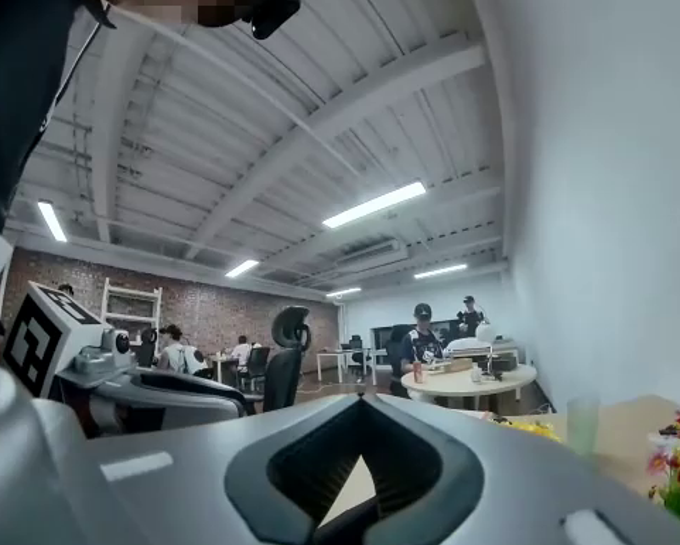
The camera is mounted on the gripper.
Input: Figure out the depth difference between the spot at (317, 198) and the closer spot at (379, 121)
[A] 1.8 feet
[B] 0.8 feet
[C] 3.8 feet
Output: [C]
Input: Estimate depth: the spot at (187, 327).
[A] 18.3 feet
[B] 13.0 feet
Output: [B]
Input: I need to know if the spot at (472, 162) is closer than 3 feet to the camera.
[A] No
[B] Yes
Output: [A]
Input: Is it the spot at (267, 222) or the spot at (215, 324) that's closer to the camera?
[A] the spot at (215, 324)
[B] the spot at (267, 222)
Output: [B]
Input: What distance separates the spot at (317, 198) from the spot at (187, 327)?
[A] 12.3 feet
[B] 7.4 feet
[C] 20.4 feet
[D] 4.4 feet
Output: [A]
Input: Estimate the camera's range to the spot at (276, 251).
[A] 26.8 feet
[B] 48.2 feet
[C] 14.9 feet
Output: [C]
